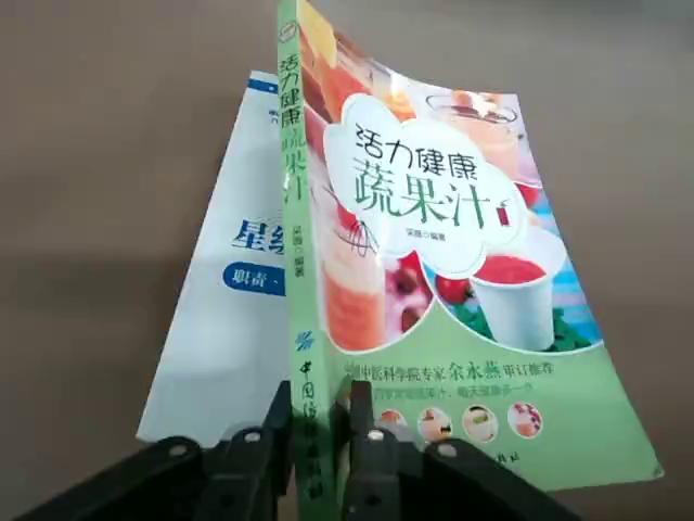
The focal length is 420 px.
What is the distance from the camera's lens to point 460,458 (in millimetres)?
99

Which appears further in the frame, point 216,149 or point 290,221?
point 216,149

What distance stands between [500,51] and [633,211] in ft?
0.712

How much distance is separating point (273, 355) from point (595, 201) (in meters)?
0.299

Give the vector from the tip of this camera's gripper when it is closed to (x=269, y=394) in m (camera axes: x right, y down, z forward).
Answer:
(-0.028, 0.008, 0.036)

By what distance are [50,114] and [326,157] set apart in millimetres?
247

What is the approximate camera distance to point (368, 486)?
82 mm

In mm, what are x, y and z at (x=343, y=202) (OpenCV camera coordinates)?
(-3, -30, 197)

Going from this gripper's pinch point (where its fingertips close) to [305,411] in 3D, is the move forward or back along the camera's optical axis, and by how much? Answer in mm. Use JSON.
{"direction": "back", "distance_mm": 22}

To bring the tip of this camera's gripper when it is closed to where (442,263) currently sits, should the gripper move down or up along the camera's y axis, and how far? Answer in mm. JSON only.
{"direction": "up", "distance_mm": 52}

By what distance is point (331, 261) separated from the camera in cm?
17.4

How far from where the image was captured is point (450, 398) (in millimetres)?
177

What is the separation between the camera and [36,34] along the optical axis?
0.352 metres

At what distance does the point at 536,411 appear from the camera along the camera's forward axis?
18.3 cm

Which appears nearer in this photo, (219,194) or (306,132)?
(306,132)

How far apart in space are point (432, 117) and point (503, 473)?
23.2 cm

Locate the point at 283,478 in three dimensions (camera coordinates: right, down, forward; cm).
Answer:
(-1.9, 6.2, 12.2)

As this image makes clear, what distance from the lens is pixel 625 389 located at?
0.870 feet

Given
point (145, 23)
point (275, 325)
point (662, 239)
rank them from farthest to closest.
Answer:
point (145, 23) > point (662, 239) > point (275, 325)

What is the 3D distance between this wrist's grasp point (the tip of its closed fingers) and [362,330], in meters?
0.032

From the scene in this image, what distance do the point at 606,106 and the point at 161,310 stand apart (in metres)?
0.448

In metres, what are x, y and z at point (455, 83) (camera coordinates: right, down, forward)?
(0.103, -0.176, 0.401)

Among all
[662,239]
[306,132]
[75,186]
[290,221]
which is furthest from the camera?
[662,239]

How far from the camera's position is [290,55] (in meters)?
0.196

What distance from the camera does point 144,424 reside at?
18.0cm

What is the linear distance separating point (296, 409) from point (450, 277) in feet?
0.359

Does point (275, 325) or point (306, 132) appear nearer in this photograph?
point (306, 132)
